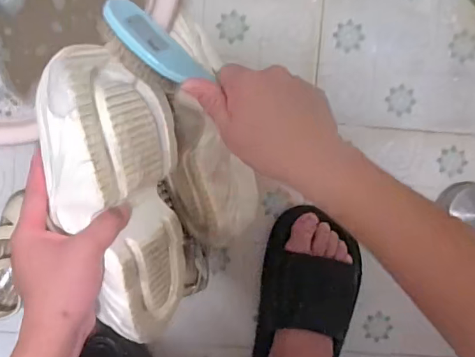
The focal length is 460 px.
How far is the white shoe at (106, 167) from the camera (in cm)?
43.4
